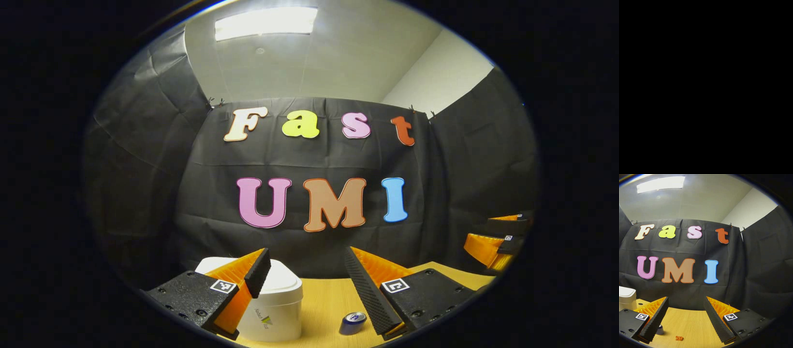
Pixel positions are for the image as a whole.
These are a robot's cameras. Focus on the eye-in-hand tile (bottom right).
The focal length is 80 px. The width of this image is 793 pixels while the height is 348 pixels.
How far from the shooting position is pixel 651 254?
0.78 meters

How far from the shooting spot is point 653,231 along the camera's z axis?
34.82 inches

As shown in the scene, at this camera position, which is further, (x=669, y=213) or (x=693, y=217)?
(x=693, y=217)

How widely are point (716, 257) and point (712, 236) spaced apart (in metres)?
0.34

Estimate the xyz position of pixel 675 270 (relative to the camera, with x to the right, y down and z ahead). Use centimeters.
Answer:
(-32.8, 10.6, 79.5)

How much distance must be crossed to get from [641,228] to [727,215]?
2256 millimetres

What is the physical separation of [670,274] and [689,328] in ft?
2.09

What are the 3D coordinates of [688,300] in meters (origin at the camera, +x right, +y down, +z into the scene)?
(-0.168, 0.480, 0.742)

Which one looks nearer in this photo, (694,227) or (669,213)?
(694,227)

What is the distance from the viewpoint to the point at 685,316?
0.54 m

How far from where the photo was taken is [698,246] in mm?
934

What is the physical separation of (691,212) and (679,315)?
2559mm

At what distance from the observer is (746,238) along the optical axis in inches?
41.18

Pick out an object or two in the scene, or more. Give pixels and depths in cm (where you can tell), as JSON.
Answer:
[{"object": "wooden desktop", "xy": [687, 323], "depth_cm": 41.4}, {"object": "small orange crumpled paper", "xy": [679, 338]}, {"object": "can", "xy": [659, 330]}]

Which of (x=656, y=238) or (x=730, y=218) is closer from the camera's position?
(x=656, y=238)

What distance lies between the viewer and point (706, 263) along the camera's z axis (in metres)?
0.89

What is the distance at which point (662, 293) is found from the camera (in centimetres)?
69.8

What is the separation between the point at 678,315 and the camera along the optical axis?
1.722 ft
